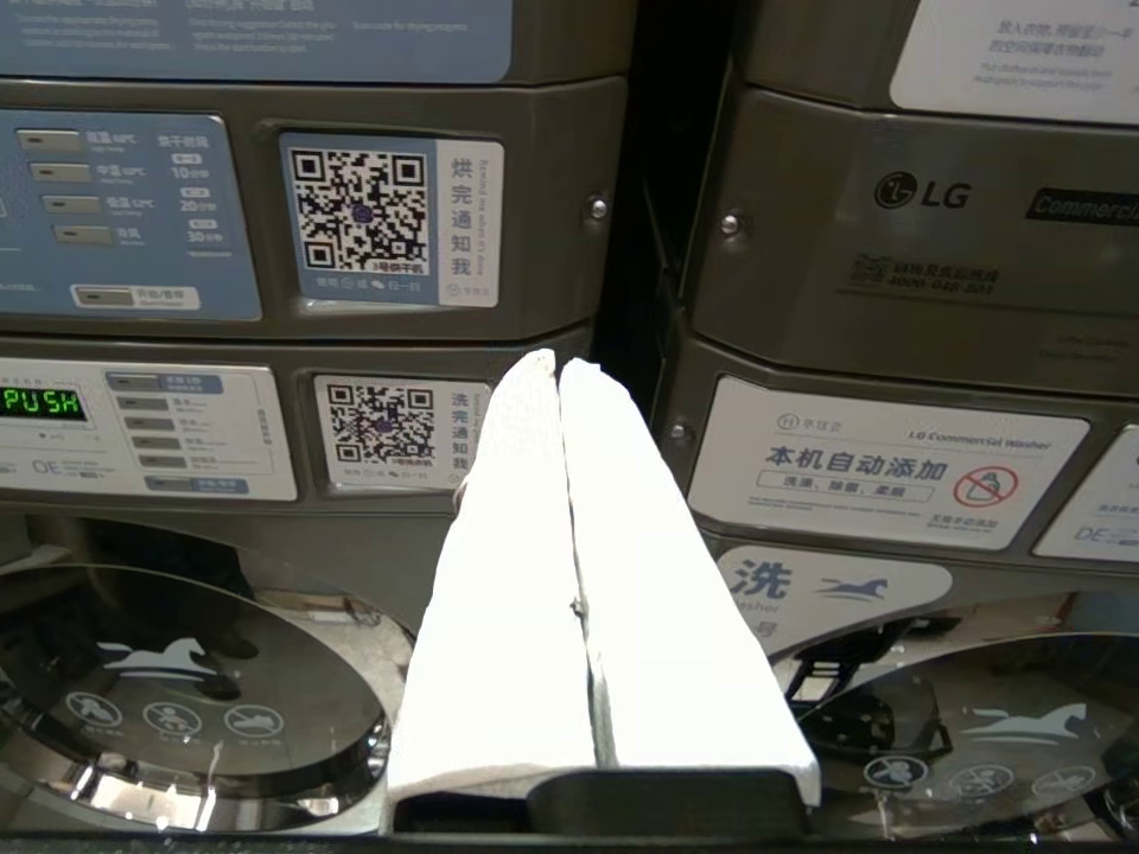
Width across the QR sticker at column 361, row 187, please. 6.2 cm.
